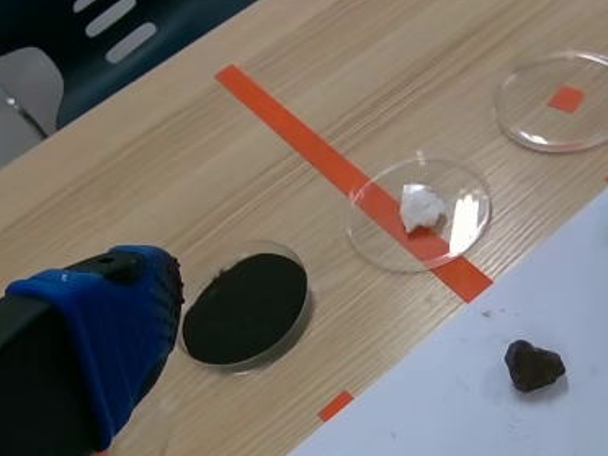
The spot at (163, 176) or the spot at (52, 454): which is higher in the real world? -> The spot at (52, 454).
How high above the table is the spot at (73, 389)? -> 24.2 cm.
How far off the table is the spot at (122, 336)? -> 23.9 cm.
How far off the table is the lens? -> 31.1 cm.
